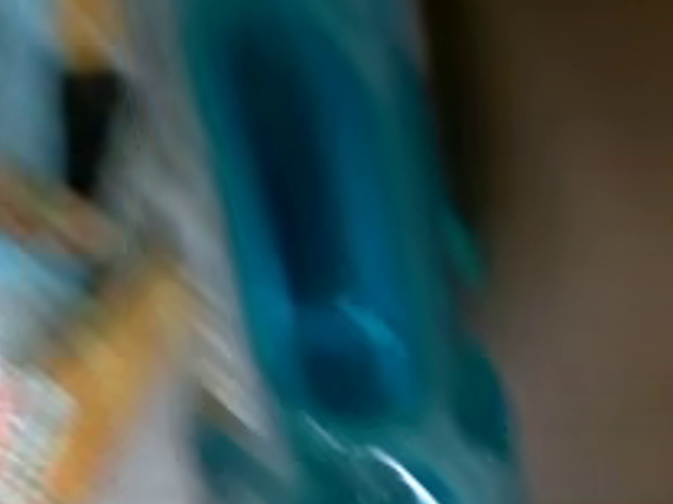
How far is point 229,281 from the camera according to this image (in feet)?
0.334

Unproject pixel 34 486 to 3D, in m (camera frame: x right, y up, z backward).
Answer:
(-0.043, -0.034, -0.149)

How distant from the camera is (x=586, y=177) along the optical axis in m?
0.163

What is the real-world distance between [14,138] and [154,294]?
0.099 feet

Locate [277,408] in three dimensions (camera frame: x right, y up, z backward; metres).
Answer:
(-0.006, -0.016, -0.104)

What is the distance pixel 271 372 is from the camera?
103 millimetres

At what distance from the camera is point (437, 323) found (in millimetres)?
105

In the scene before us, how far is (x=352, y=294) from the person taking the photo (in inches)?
3.97

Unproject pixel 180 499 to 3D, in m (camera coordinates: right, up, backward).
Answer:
(-0.026, -0.041, -0.174)

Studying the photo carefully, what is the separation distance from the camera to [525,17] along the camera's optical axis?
0.513ft

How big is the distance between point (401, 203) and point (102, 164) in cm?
6.0

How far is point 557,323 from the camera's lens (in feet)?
0.552

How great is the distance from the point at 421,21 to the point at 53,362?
0.235 feet

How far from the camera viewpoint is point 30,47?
13.9 centimetres

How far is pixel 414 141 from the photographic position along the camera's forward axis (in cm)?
10.2

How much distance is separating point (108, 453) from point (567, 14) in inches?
3.89
